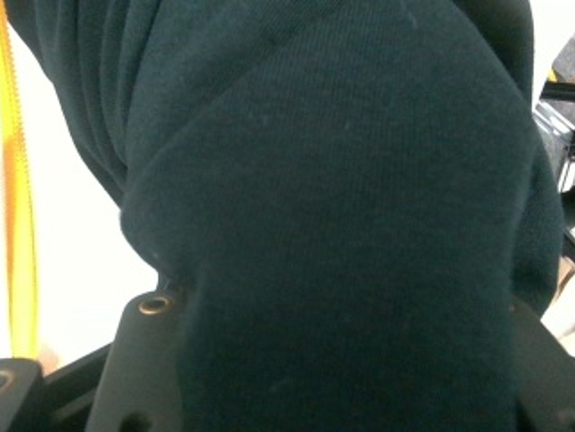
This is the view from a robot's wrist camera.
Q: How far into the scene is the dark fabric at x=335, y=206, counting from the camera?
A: approx. 63 millimeters
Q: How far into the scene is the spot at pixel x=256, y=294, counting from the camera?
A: approx. 65 millimeters
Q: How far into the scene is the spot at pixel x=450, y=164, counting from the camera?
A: approx. 64 millimeters
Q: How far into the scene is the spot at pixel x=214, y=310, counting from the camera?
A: approx. 67 millimeters
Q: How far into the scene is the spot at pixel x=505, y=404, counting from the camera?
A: approx. 62 millimeters
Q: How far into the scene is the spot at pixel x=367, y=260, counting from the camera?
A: approx. 61 millimeters
